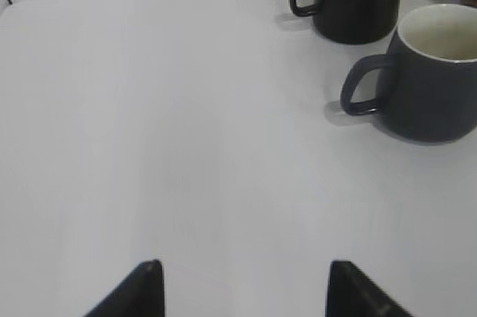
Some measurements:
Question: right shift needed to reach the cup at pixel (441,63)? (yes/no)
Answer: Yes.

Question: As viewed from the wrist camera, by how much is the cup at pixel (441,63) above or below the gripper's line in inches?
Answer: Up 1.1 inches.

Question: In gripper-forward terms, how far away is the cup at pixel (441,63) from the tips in inches?
Answer: 9.1 inches.

